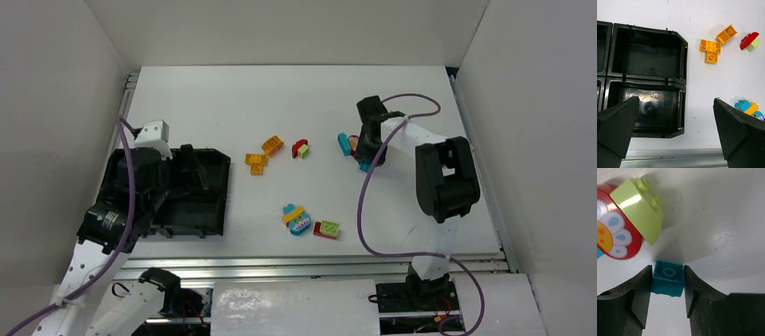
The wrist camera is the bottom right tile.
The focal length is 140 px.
What's the actual width across the lime green brick at (640, 210)?
a: 1.9 centimeters
b: 4.0 centimeters
b
How far does the small cyan brick at (667, 281) lie from the point of view of this shot?
a: 4.7 centimeters
b: 12.9 centimeters
c: 7.7 centimeters
b
